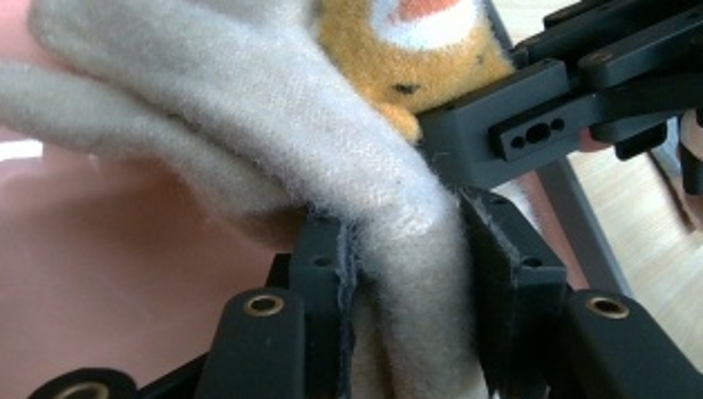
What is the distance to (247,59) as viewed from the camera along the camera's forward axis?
0.291ft

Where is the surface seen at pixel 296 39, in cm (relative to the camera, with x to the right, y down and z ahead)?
(-1.3, -3.7, 11.3)

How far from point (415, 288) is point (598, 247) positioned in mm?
105

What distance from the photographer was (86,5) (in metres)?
0.09

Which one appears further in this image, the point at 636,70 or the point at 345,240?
the point at 636,70

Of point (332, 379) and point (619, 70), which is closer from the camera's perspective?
point (332, 379)

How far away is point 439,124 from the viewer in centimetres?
11.4

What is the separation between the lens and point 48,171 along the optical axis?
0.17 meters

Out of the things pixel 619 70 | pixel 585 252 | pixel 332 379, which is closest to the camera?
pixel 332 379

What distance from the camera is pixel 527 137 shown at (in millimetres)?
116

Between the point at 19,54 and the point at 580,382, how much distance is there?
0.20 meters

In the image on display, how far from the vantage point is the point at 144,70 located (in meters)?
0.09

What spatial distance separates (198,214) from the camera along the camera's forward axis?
0.615ft

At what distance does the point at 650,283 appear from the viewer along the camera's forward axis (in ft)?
1.08

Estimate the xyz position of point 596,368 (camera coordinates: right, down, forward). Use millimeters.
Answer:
(29, 20, 57)

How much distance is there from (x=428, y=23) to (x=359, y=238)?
0.166ft

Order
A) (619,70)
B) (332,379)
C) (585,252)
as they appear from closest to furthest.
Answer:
(332,379)
(619,70)
(585,252)

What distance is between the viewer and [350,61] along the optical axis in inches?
4.42

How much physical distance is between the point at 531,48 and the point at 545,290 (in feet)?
0.31

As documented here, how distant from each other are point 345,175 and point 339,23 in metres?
0.04

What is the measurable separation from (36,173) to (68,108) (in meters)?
0.09

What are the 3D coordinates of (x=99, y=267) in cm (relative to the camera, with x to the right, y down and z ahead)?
(-8.5, 2.3, 16.6)

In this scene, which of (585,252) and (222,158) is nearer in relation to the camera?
(222,158)
